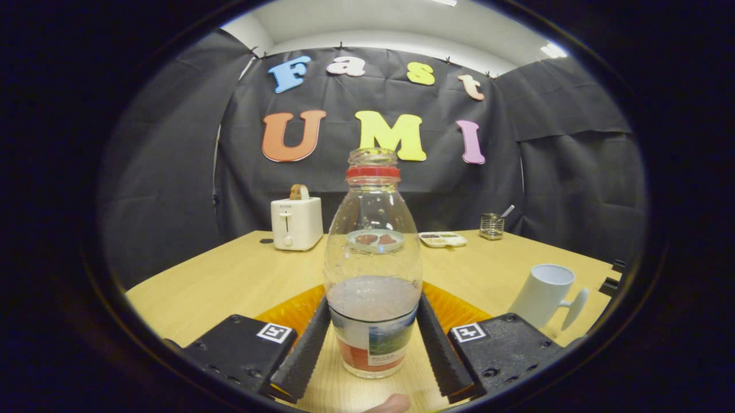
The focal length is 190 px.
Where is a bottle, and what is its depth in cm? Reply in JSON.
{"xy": [371, 256], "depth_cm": 9.9}
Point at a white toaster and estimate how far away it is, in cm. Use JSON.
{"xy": [294, 213], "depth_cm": 49.1}
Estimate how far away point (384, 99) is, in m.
0.810
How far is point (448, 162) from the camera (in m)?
0.857
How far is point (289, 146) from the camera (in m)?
0.754
